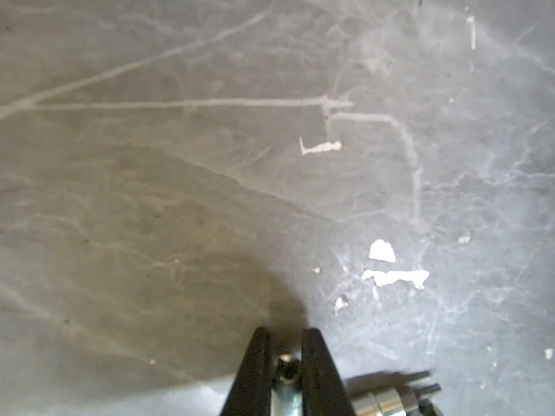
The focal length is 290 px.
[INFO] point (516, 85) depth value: 9.0 centimetres
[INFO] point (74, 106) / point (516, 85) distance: 13.2 centimetres
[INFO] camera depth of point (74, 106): 7.7 centimetres
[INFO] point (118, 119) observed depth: 7.9 centimetres
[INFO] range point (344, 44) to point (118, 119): 6.7 centimetres
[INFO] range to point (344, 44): 8.1 centimetres
